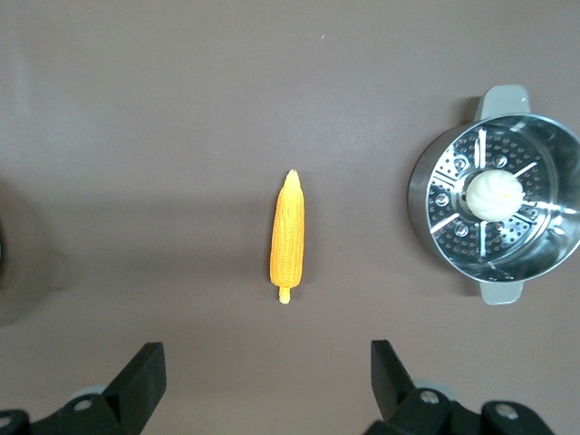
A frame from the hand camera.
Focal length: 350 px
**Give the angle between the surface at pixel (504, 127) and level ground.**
75°

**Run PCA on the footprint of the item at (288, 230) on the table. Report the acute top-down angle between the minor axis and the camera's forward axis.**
89°

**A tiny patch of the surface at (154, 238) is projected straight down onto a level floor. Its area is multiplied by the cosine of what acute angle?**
0°

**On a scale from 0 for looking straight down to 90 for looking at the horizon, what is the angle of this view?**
9°

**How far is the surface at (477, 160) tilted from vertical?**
88°

